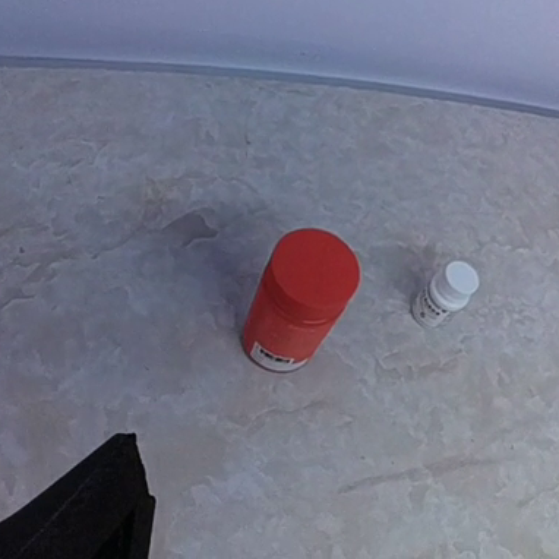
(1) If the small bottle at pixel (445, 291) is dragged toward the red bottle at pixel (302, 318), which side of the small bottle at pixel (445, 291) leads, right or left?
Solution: left
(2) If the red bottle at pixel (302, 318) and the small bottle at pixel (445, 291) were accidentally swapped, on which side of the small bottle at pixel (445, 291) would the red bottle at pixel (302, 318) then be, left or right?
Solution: right
